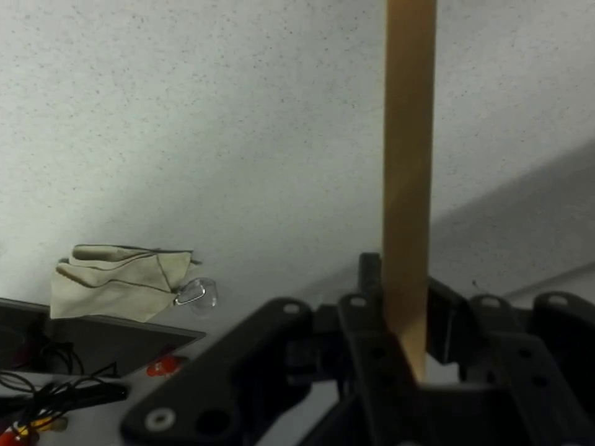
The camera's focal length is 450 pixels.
(1) closer to camera: point 152,326 or point 551,92?
[1] point 152,326 [2] point 551,92
Solution: [2]
(2) What depth would a depth sensor at the camera report for point 559,258?
[1] 260 mm [2] 145 mm [3] 81 mm [4] 466 mm
Solution: [4]
(3) So how far is point 149,127 from point 463,57?
[1] 467 mm [2] 248 mm [3] 1653 mm [4] 878 mm
Solution: [2]
(4) quick q: point 149,127 under 600 mm from the cam?
[1] Yes [2] No
Solution: [1]
(5) Calculate the distance from point 551,92 to point 152,326.
[1] 2890 mm [2] 1334 mm [3] 616 mm
Solution: [3]
(6) which is deeper point 562,243 or point 36,160
[1] point 36,160 [2] point 562,243
Solution: [2]
(7) How far is point 463,57 from me, looking through this camera?
[1] 342 mm [2] 47 mm [3] 92 mm [4] 177 mm
Solution: [1]
